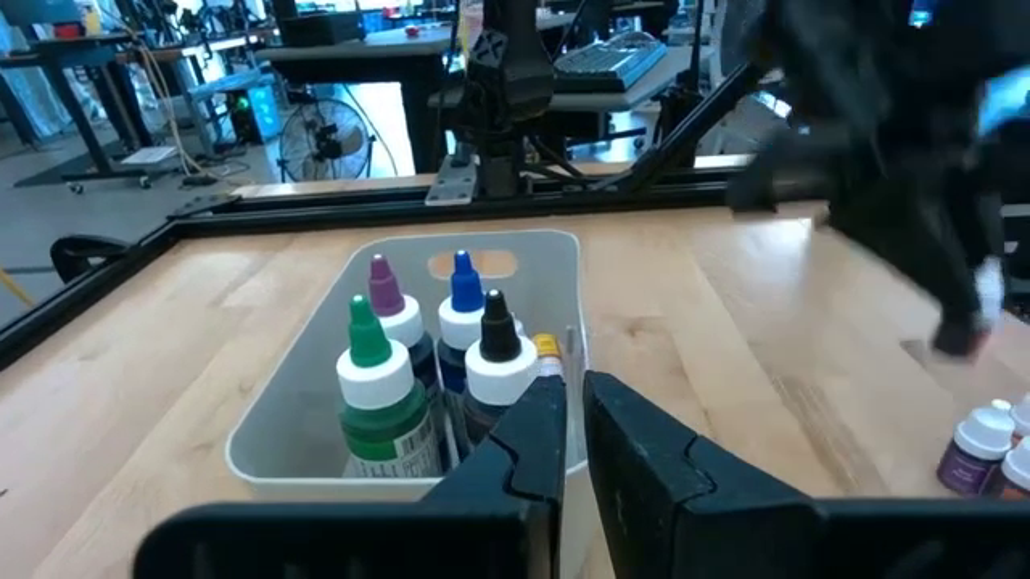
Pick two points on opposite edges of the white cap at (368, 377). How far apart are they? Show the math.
Physical size: about 2.5 cm
Endpoints: (341, 384), (410, 368)
Size in pixels = sqrt((410 - 341)^2 + (384 - 368)^2) = 71 px
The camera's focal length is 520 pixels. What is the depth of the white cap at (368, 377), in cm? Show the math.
Depth = focal length * physical size / size in pixels = 520 * 2.5 / 71 = 18.3 cm
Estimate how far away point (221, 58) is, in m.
3.80
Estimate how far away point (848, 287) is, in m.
0.40
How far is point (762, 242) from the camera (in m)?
0.47
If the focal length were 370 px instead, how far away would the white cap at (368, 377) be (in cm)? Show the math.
Depth = focal length * physical size / size in pixels = 370 * 2.5 / 71 = 13.0 cm
